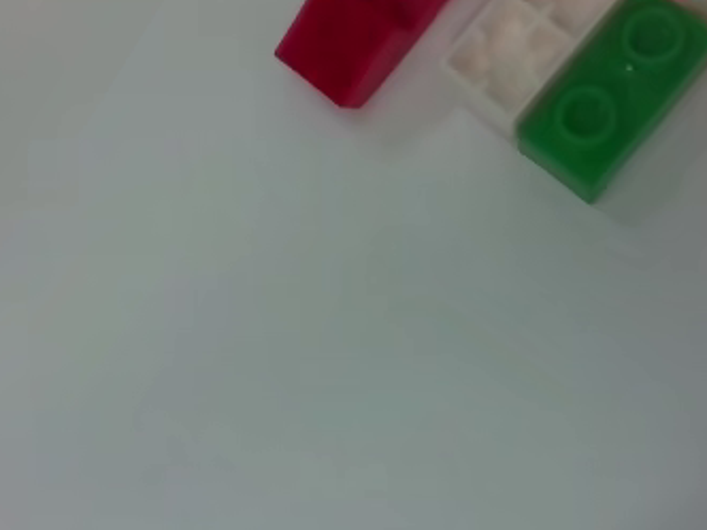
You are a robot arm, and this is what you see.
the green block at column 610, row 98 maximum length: 3 cm
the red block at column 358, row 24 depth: 21 cm
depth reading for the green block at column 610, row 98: 20 cm
